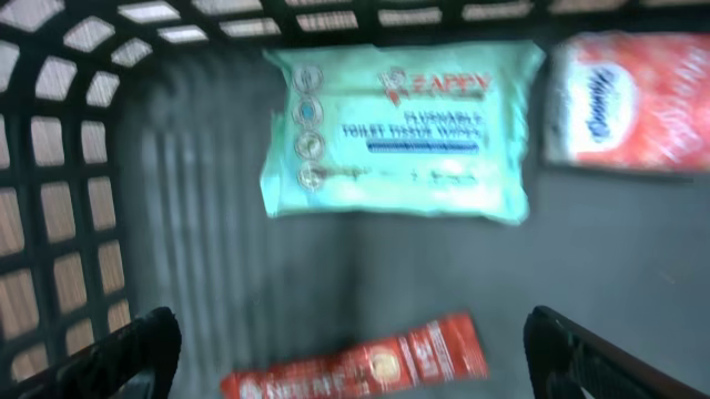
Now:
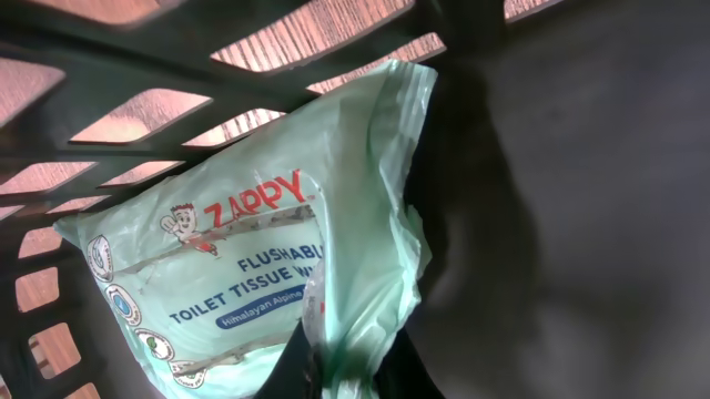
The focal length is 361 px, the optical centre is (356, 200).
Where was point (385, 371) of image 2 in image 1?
on the gripper
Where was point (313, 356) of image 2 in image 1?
on the gripper
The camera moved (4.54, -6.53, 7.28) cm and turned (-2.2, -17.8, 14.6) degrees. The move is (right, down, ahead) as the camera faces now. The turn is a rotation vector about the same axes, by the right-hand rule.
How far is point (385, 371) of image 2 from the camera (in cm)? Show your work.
Match in image 1: it moves with the camera, so can't triangulate
Estimated depth ≈ 6.5 cm
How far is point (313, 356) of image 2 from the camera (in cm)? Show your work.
Match in image 1: it moves with the camera, so can't triangulate
Estimated depth ≈ 6.9 cm
